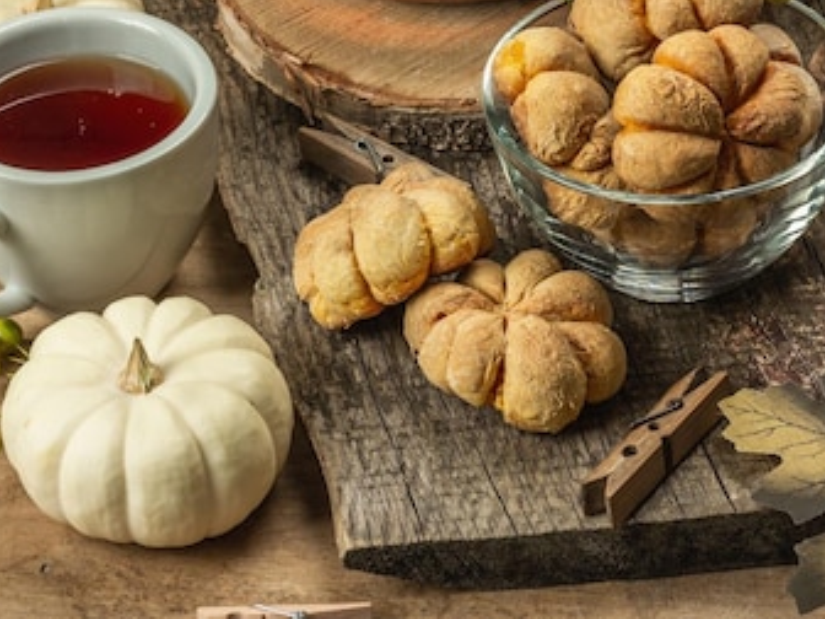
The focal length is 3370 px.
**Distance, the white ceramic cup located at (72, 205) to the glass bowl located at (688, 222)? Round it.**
roughly 19 cm

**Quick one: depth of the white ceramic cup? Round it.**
roughly 105 cm

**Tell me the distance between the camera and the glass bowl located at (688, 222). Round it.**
roughly 105 cm

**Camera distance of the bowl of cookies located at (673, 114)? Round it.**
roughly 103 cm

